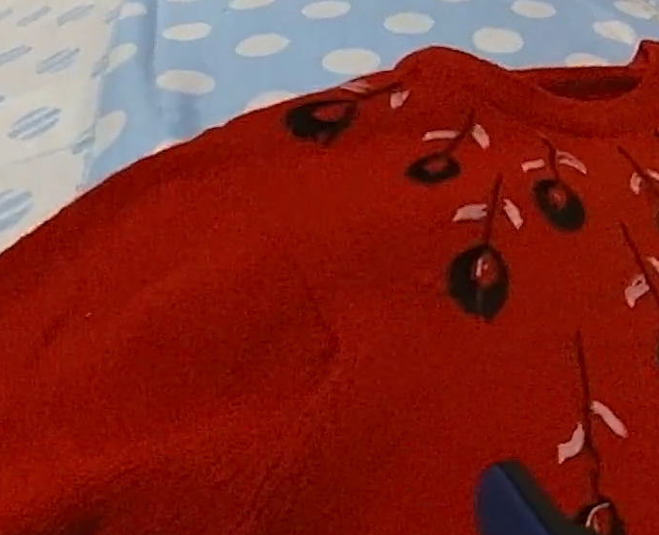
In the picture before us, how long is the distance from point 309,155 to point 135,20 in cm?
20.3

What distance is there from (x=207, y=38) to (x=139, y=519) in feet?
0.949

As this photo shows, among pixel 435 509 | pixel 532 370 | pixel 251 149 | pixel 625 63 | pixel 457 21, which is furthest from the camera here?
pixel 457 21

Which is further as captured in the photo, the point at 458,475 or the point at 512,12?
the point at 512,12

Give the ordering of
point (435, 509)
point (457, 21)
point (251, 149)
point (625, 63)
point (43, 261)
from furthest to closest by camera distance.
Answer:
1. point (457, 21)
2. point (625, 63)
3. point (251, 149)
4. point (43, 261)
5. point (435, 509)

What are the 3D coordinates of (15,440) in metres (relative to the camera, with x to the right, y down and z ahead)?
(-0.084, 0.047, 0.138)

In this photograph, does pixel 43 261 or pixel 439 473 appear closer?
pixel 439 473

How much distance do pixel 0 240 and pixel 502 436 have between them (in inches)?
8.05

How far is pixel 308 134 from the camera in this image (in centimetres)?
23.9

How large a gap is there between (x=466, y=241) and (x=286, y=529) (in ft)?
0.376

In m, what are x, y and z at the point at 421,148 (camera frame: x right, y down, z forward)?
(0.038, -0.048, 0.236)

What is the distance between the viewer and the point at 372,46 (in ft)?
1.032

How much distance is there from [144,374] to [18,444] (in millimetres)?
40

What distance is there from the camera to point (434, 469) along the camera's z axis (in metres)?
0.137

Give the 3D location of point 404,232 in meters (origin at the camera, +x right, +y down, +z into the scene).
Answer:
(0.025, -0.012, 0.199)

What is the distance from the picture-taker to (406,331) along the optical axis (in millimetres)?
169

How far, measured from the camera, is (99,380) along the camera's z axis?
15.3 centimetres

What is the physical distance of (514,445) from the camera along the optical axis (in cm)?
14.1

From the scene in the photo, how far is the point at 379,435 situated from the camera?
0.469ft

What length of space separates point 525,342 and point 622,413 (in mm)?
36

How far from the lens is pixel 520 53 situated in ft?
0.998

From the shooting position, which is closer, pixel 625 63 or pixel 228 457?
pixel 228 457

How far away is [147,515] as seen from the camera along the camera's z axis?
0.397 ft
